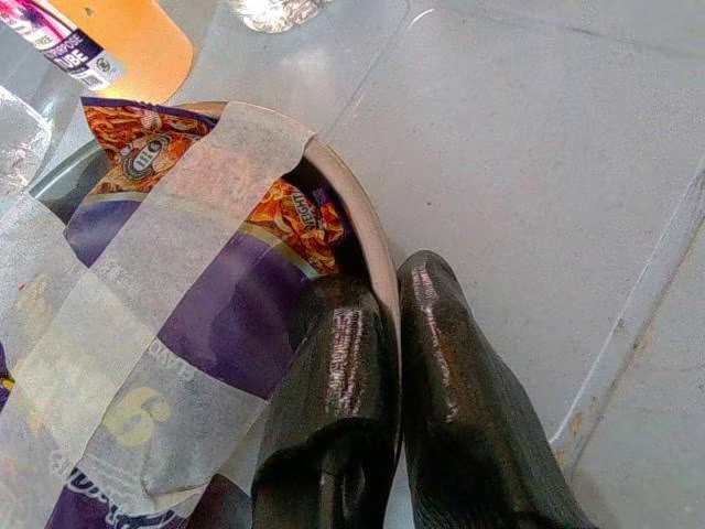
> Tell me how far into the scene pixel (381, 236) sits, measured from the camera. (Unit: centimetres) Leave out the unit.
9.7
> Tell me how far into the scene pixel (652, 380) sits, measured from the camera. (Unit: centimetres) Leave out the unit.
9.1
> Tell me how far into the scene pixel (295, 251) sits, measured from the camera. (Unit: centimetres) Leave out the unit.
10.4
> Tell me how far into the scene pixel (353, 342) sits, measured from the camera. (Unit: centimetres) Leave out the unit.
6.6
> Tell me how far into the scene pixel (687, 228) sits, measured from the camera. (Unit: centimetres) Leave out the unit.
9.9
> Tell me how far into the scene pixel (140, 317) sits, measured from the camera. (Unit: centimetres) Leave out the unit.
10.2
